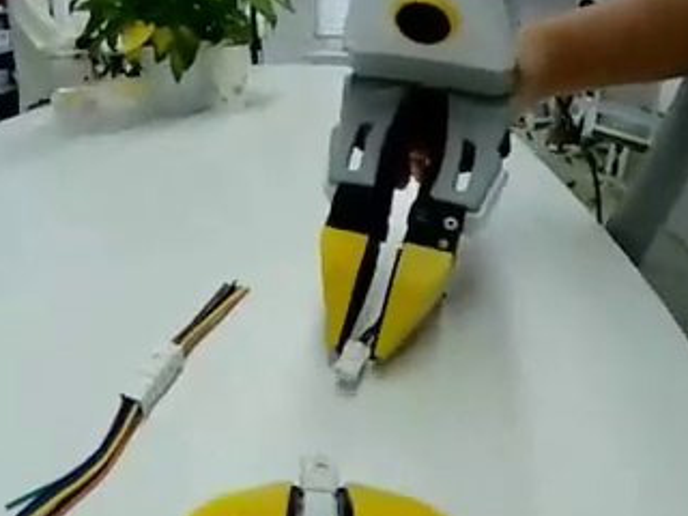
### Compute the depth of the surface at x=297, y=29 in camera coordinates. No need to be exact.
Roughly 4.66 m.

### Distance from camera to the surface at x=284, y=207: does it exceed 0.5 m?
No.

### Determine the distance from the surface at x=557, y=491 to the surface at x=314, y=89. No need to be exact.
Roughly 1.01 m.

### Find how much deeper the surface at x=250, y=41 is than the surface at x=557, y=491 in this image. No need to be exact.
Roughly 0.60 m.

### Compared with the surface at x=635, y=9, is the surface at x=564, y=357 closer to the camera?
Yes.

